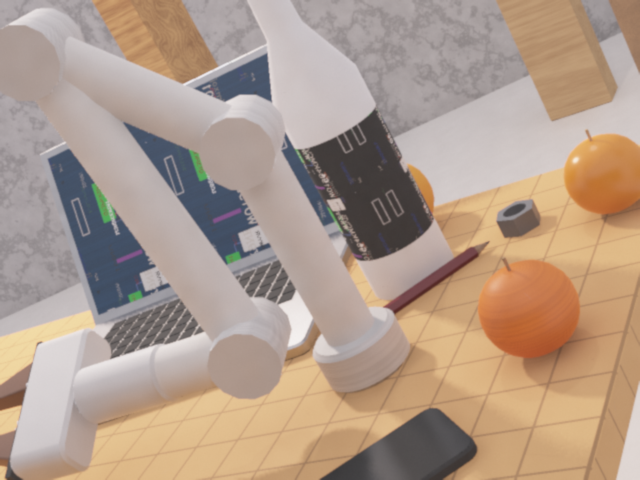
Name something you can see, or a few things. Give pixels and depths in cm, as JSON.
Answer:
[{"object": "pencil", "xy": [435, 278], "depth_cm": 85.9}]

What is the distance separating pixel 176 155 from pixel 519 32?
2.35 metres

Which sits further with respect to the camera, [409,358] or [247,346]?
[409,358]

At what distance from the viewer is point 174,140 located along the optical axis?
2.362ft

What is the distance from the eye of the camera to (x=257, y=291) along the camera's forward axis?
1.02 metres

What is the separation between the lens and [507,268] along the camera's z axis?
0.68 meters

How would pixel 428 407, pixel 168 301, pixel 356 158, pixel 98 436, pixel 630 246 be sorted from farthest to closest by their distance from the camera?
pixel 168 301 → pixel 98 436 → pixel 356 158 → pixel 630 246 → pixel 428 407

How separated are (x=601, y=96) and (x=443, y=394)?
2.75 meters

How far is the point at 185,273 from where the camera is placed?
0.72 metres

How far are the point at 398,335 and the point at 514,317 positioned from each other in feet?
0.43

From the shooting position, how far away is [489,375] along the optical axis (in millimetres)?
698

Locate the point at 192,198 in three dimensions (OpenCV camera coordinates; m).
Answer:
(-0.138, -0.045, 1.134)

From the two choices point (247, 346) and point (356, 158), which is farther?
point (356, 158)

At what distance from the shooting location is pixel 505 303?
66.1 cm

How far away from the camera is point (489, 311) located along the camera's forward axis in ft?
2.20

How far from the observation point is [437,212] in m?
1.01

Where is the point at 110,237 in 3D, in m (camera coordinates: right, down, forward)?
(-0.236, -0.003, 1.179)

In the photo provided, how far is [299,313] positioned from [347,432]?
21.5cm
